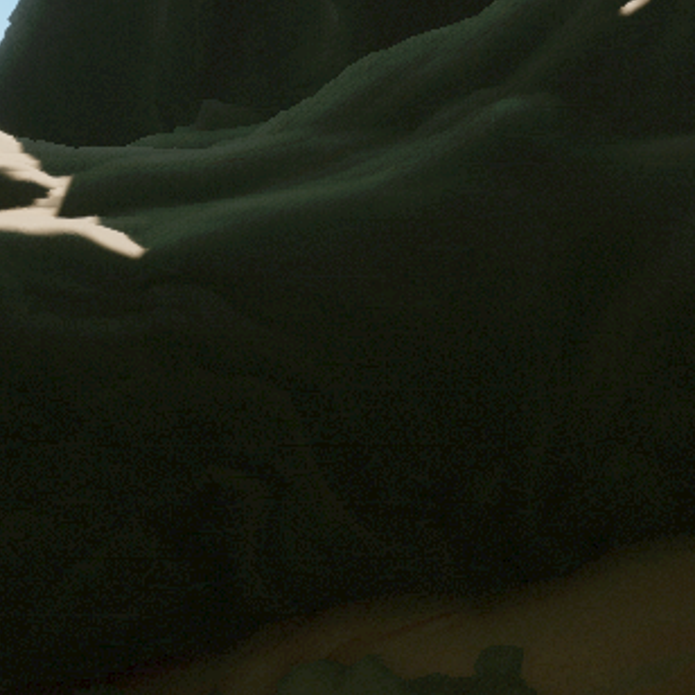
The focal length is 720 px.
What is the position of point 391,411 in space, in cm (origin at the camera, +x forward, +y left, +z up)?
(963, -60, -80)

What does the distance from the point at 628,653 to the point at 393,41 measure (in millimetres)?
18634

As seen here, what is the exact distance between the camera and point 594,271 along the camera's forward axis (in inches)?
348

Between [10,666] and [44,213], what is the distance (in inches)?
278

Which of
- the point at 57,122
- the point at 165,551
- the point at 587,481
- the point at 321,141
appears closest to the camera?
the point at 587,481

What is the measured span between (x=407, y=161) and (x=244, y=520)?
623cm

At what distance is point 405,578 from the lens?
11106mm

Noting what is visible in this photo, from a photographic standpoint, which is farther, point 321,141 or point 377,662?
point 321,141

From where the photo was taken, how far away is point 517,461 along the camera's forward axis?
358 inches

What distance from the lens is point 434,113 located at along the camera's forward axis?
12.0 meters

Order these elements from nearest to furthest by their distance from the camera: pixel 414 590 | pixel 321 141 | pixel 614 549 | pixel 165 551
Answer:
pixel 614 549 → pixel 414 590 → pixel 165 551 → pixel 321 141

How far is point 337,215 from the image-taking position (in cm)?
908

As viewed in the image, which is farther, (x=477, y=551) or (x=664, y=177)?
(x=477, y=551)

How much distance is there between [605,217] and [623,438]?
292 centimetres

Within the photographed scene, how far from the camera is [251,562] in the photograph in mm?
11881

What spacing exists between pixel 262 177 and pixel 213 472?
5045 mm

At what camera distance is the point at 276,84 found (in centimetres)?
2554

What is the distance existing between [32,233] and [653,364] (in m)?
8.03

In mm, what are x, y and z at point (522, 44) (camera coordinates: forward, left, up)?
(12186, -3095, 5376)

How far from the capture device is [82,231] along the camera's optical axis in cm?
834

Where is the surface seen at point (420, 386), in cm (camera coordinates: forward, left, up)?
(930, -95, -46)

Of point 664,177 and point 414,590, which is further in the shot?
point 414,590

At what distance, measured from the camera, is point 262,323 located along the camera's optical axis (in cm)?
954
